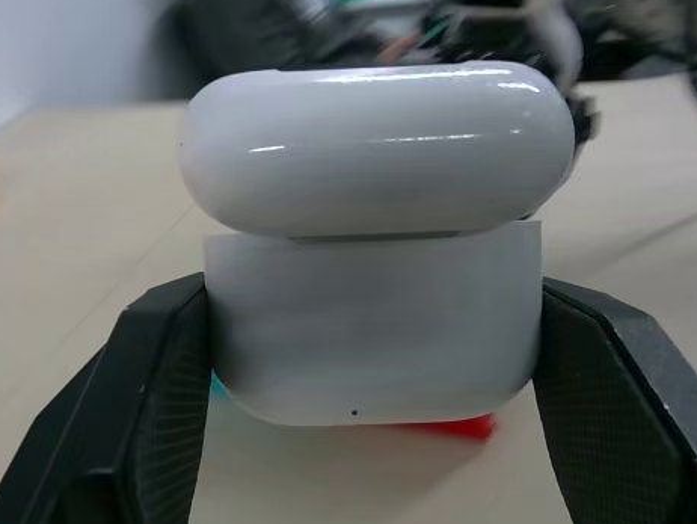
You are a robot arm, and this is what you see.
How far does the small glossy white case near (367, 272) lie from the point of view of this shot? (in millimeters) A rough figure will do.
~85 mm
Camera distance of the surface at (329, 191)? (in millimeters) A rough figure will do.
~77 mm
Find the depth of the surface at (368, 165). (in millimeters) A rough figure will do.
~76 mm
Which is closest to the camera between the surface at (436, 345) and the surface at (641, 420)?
the surface at (641, 420)
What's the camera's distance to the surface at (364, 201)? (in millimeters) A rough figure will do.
~78 mm
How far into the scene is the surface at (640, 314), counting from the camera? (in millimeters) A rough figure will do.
~79 mm
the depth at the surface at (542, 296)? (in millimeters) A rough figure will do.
~93 mm
